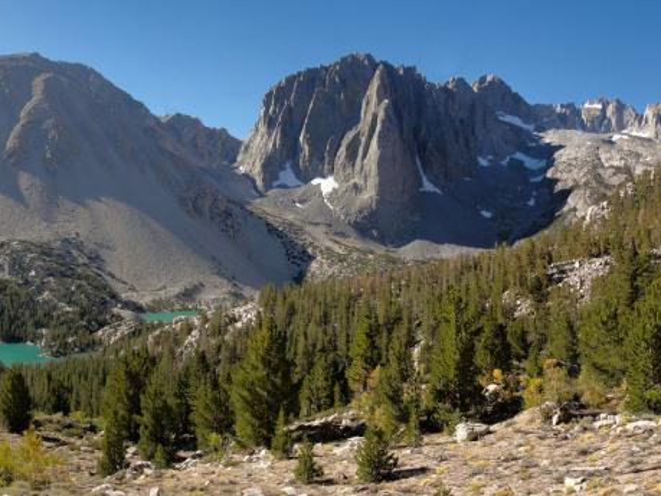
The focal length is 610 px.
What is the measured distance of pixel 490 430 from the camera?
100ft

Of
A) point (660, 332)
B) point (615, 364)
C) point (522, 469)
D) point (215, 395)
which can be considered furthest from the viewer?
point (215, 395)

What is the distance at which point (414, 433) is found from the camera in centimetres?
3055

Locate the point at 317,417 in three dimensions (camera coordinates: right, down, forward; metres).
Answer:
(-1.04, 12.96, 46.69)

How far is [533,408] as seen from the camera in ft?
104

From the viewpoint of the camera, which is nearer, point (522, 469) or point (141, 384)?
point (522, 469)

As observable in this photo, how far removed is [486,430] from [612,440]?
784 centimetres

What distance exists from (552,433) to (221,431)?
34.6 metres

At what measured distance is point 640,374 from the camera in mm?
26793

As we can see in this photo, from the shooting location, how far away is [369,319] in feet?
262

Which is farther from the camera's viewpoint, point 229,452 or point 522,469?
point 229,452

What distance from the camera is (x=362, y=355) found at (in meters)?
69.8

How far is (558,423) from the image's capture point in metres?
28.2

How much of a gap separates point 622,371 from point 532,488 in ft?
73.5

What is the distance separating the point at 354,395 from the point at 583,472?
48.7 meters

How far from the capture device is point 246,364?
43032mm

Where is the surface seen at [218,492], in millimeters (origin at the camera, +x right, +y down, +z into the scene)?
(-4550, 9870, 24335)

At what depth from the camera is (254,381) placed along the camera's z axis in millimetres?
39907

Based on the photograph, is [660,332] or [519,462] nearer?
[519,462]

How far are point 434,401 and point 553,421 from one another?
35.0ft

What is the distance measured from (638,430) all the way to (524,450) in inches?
162

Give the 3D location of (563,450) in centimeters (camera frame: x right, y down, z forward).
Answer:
(854, 746, 2319)

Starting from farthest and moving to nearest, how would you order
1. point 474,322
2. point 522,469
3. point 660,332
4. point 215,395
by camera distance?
point 215,395, point 474,322, point 660,332, point 522,469
